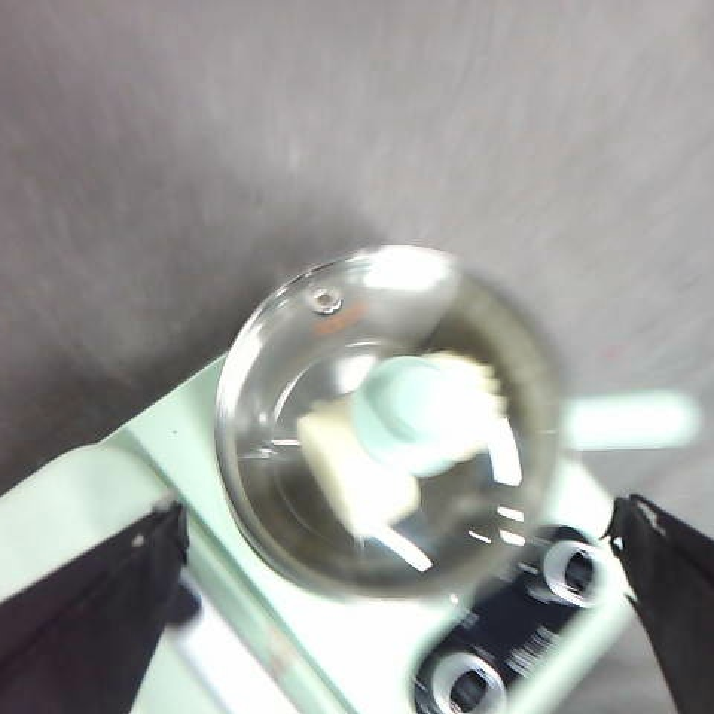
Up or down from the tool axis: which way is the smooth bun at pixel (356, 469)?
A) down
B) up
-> A)
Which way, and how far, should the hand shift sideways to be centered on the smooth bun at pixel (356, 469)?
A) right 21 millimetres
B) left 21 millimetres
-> B)
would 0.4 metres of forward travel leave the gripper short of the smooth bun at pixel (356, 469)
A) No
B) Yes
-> A)
